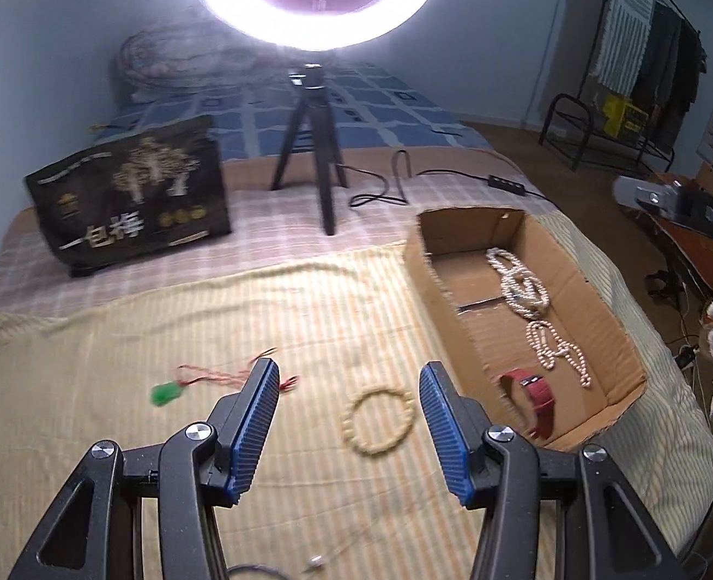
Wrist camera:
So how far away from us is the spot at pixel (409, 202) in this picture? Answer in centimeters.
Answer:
46.6 centimeters
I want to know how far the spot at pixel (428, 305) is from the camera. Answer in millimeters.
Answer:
318 millimeters
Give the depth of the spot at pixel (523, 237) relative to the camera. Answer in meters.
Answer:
0.381 meters
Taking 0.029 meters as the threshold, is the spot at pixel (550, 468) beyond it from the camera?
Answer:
yes
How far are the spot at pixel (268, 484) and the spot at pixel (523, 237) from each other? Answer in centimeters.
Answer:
38.2 centimeters
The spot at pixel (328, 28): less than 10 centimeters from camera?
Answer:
no
